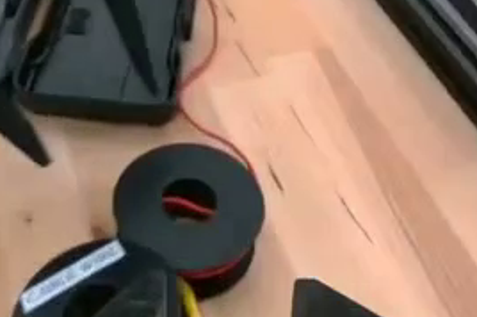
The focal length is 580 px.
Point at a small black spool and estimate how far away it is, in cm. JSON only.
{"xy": [185, 182], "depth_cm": 26.5}
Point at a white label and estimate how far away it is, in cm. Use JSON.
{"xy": [102, 257], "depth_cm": 23.3}
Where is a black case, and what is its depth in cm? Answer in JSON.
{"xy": [75, 79], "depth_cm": 33.6}
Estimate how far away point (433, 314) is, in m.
0.266
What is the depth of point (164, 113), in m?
0.317
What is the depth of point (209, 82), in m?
0.345
